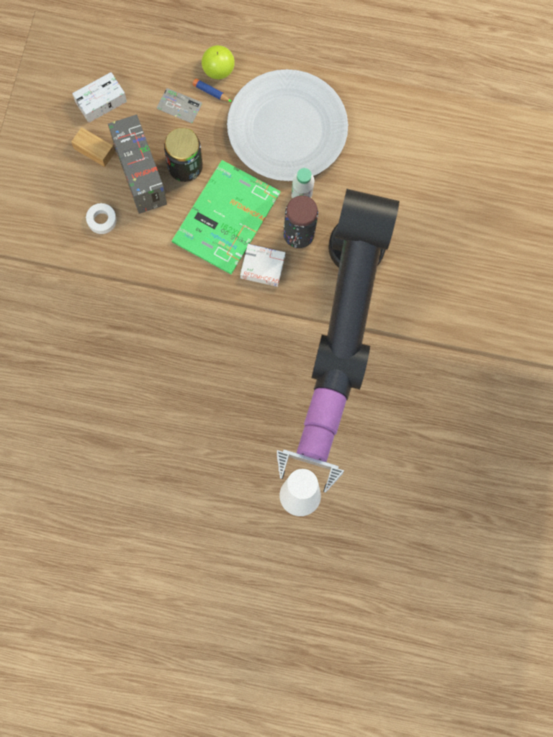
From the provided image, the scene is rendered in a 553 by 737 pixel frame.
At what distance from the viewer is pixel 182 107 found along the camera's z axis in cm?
219.6

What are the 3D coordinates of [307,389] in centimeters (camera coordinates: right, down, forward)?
(8.6, 5.8, 277.6)

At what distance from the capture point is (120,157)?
2062mm

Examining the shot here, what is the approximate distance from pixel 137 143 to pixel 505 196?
31.00 inches

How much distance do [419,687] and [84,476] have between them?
1.04 meters

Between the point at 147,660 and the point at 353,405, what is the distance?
0.86 metres

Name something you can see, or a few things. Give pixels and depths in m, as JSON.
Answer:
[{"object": "bottle", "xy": [302, 183], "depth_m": 2.067}, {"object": "plate", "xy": [287, 124], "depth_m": 2.190}]

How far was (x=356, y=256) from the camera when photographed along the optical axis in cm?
184.2

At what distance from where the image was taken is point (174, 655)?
261.2 centimetres

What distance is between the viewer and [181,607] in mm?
2639

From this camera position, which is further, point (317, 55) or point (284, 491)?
point (317, 55)

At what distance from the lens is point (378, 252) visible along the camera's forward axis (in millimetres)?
1854

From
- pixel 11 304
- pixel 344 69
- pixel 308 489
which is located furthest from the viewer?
pixel 344 69

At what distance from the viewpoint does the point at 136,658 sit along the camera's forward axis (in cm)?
260.8

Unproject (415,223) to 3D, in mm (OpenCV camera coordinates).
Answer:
(295, -309, 2151)

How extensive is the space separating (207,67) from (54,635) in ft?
4.83

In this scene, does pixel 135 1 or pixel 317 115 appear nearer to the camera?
pixel 317 115

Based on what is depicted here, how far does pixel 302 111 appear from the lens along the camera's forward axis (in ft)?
7.21
